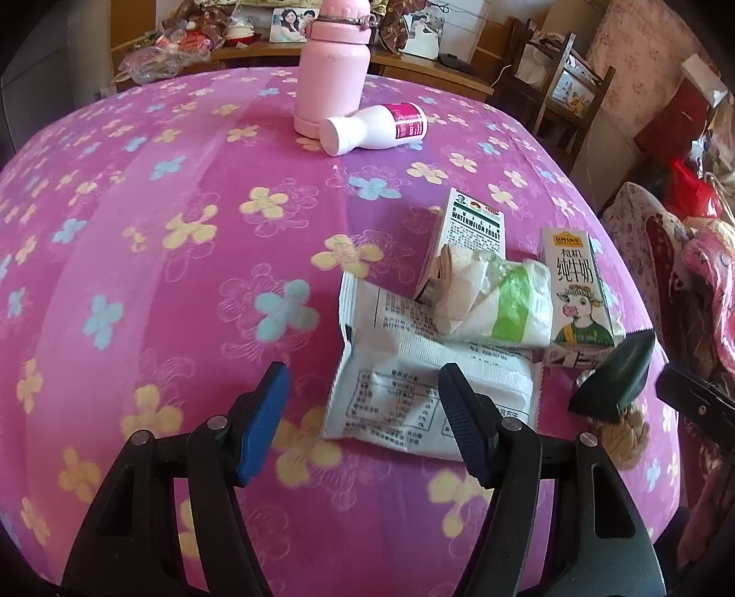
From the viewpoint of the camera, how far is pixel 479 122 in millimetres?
418

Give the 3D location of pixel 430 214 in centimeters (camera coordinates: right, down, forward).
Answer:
(5.6, -7.2, 22.6)

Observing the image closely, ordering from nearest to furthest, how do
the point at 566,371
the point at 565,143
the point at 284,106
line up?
the point at 566,371 → the point at 284,106 → the point at 565,143

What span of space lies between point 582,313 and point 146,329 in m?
0.271

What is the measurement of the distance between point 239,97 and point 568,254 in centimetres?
46.2

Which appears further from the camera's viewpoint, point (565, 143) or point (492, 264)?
point (565, 143)

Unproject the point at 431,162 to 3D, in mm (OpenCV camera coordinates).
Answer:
(74, -151, 278)

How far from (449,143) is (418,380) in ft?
1.065

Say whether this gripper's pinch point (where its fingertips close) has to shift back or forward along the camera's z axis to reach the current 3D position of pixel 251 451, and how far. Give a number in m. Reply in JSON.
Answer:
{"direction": "back", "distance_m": 0.061}

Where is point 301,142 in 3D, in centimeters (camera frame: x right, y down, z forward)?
(-6.5, -16.3, 25.5)

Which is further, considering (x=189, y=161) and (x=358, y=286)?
(x=189, y=161)

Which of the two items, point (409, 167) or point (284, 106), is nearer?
point (409, 167)

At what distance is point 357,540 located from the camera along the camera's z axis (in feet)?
0.323

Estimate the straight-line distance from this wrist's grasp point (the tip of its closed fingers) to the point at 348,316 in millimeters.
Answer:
29

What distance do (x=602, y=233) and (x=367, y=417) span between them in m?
0.442

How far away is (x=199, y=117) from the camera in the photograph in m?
0.270

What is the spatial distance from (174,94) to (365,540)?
637mm

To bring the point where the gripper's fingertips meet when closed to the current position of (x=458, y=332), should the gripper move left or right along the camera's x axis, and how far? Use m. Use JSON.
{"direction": "right", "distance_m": 0.045}

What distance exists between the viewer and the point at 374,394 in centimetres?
12.1

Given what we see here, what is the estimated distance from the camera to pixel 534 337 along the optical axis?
0.138 m

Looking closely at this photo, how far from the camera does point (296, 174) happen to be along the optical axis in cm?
22.4

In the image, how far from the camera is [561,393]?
0.158m

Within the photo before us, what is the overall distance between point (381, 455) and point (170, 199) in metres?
0.242

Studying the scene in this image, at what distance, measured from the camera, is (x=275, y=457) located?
115 millimetres

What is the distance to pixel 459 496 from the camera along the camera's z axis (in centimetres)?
11.6

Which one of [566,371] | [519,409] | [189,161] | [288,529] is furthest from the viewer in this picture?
[189,161]

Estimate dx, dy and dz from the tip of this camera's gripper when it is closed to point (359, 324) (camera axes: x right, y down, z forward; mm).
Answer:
(-2, -23, 4)
